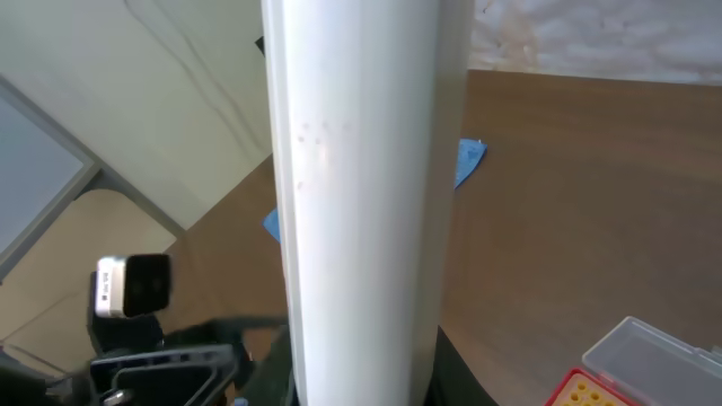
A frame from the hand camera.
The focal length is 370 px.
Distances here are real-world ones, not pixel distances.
The distance from the spot at pixel <44, 69> to the spot at pixel <301, 276> is one hundred forty-four centimetres.
In camera coordinates, the spot at pixel <420, 382> has a depth of seven centimetres.
The estimated depth of the spot at pixel <505, 33> from the camera is sixty centimetres.
Looking through the camera, the spot at pixel <588, 162> is about forty-five centimetres away.
From the lens, the spot at pixel <51, 31> is about one hundred nine centimetres away.
